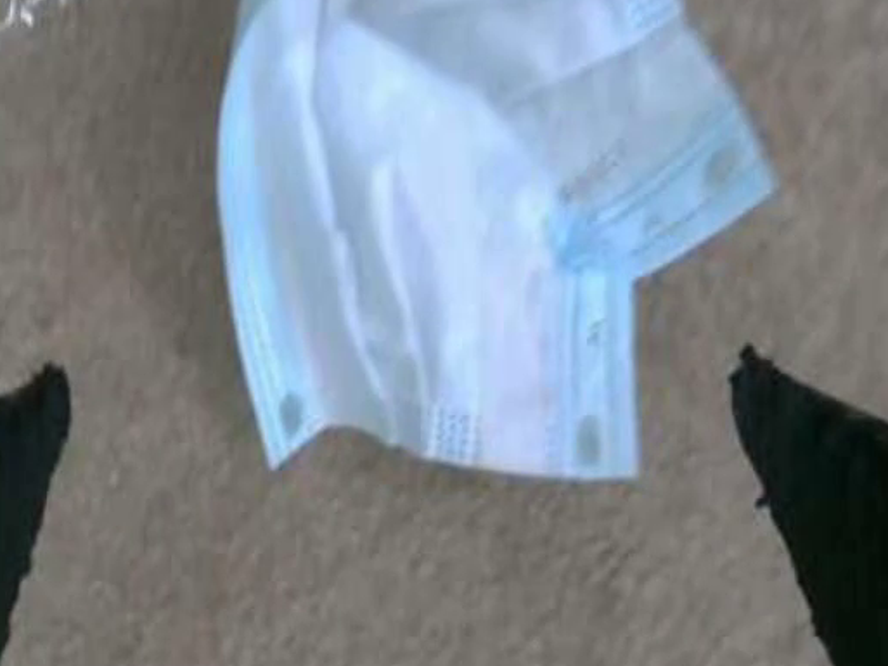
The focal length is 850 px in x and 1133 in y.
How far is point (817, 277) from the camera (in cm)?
20.2
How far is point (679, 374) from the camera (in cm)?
20.2
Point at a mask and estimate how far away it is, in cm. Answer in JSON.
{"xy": [476, 210], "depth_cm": 16.4}
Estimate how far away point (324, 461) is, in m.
0.199
